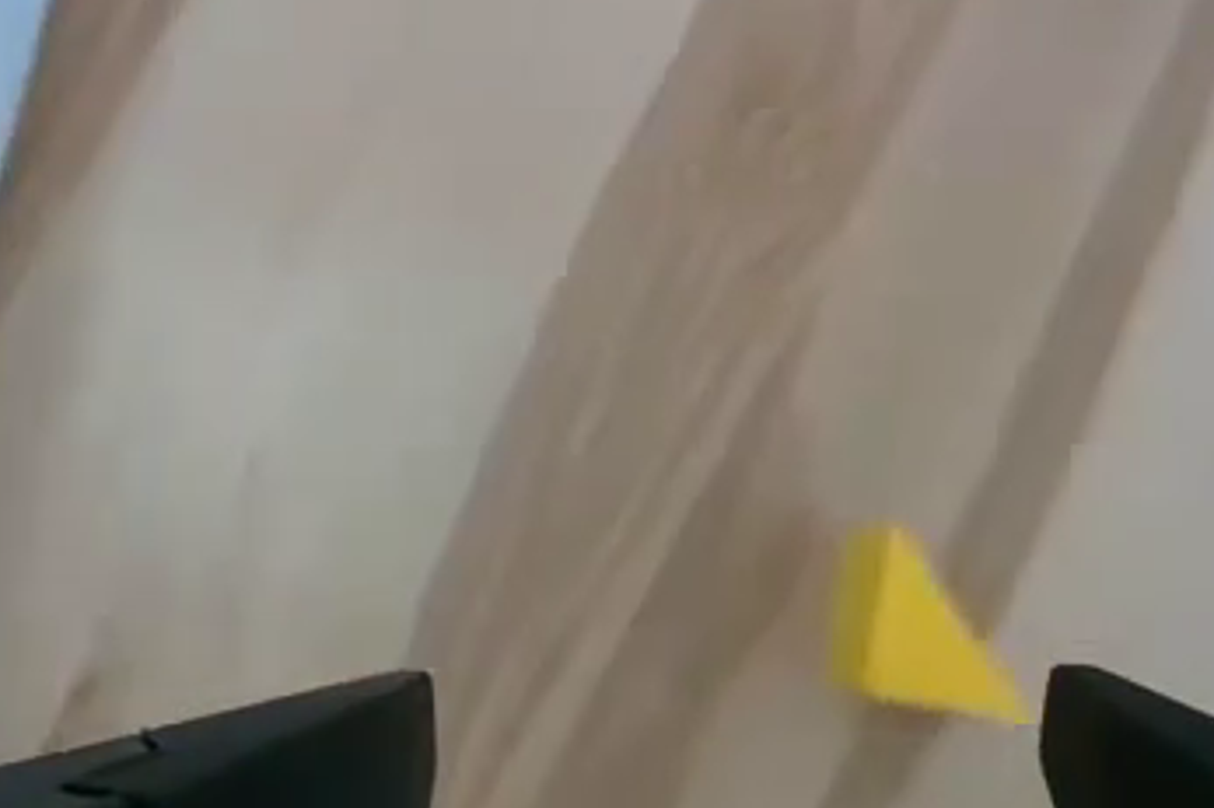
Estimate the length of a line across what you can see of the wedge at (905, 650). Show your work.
True size: about 2.3 cm
Endpoints: (851, 689), (960, 612)
Size in pixels = sqrt((960 - 851)^2 + (689 - 612)^2) = 133 px
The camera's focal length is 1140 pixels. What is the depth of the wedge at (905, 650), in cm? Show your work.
Distance = focal length * true size / size in pixels = 1140 * 2.3 / 133 = 19.7 cm
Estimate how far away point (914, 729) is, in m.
0.222
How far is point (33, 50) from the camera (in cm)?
20.4
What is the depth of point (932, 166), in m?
0.227
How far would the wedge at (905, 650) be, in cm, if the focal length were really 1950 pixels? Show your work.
Distance = focal length * true size / size in pixels = 1950 * 2.3 / 133 = 33.7 cm
